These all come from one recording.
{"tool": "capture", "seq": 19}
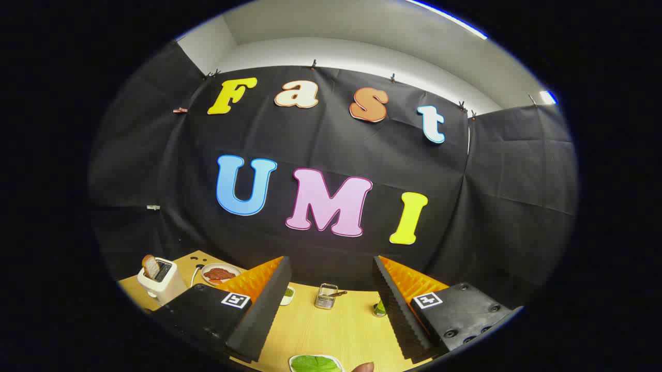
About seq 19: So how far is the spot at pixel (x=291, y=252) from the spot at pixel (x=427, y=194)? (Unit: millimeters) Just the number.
730

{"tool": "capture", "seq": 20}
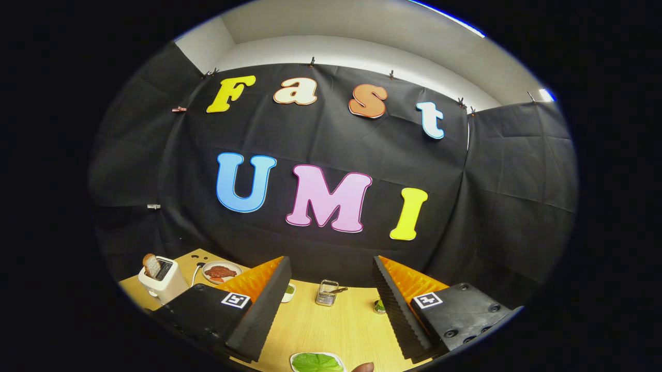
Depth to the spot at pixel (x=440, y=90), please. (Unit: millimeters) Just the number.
858

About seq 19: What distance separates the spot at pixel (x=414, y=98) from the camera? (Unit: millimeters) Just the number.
813

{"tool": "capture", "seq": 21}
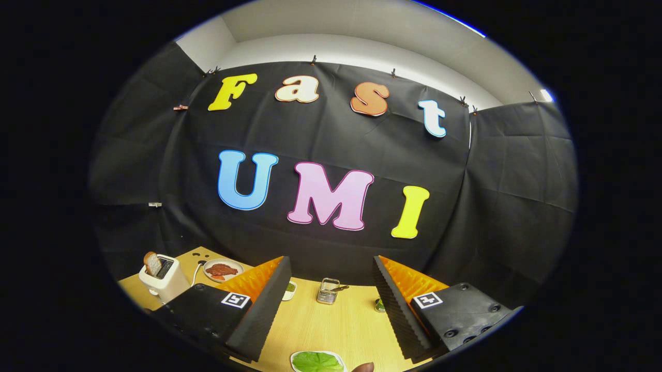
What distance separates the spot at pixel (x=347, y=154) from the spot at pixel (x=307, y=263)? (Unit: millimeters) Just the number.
608

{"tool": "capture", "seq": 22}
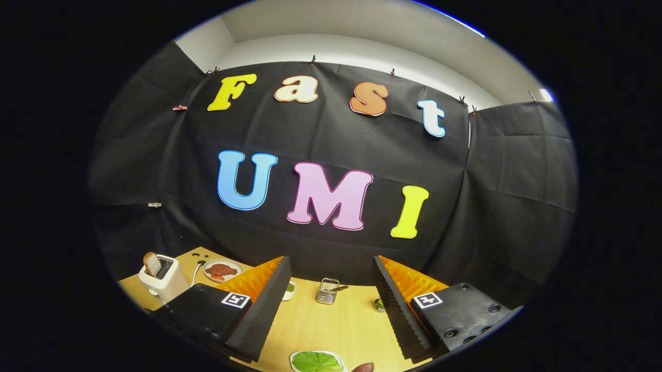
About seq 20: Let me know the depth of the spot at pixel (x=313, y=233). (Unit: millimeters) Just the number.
731

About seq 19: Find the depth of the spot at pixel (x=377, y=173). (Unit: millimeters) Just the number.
749

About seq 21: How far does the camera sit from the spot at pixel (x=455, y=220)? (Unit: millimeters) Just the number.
751

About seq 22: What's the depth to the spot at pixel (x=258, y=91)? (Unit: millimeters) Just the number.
694

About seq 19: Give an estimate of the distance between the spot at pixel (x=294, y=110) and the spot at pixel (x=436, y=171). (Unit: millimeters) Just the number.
800

